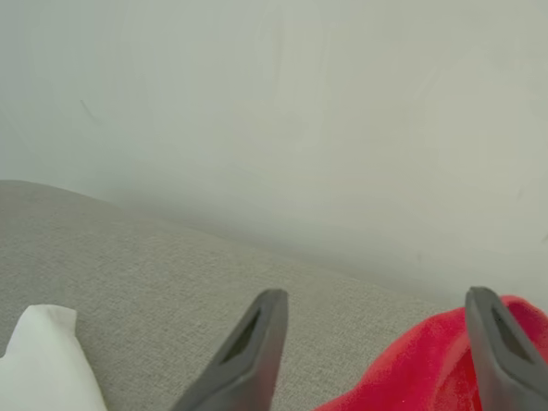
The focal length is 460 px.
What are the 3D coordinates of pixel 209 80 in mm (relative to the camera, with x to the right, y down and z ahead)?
(-59, -120, 478)

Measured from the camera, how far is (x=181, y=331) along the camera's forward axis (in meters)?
0.294

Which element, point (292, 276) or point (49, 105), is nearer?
point (292, 276)

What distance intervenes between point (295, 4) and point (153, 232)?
21.8 centimetres

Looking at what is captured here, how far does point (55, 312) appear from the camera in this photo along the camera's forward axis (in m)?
0.307

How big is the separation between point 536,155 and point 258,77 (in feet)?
0.830

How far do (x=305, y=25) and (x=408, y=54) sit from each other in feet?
0.298

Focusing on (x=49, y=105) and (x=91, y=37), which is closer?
(x=91, y=37)

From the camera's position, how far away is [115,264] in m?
0.368

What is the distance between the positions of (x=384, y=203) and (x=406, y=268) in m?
0.075

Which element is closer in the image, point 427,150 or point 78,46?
point 427,150

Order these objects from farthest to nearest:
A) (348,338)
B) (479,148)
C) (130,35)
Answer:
(130,35)
(479,148)
(348,338)

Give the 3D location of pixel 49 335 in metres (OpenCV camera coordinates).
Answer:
(-0.124, 0.074, 0.283)

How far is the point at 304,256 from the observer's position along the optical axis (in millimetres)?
520

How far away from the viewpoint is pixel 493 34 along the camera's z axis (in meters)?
0.292

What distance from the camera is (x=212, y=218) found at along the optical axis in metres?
0.588

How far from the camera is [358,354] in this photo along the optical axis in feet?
0.857

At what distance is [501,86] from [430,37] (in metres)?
0.062

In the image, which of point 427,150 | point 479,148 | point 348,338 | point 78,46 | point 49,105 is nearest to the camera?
point 348,338

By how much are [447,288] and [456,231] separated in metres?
0.069

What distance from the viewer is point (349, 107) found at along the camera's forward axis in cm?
39.2

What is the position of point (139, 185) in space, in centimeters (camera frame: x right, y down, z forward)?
(-16.8, -2.3, 64.6)

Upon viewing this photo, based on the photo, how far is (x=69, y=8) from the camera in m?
0.554
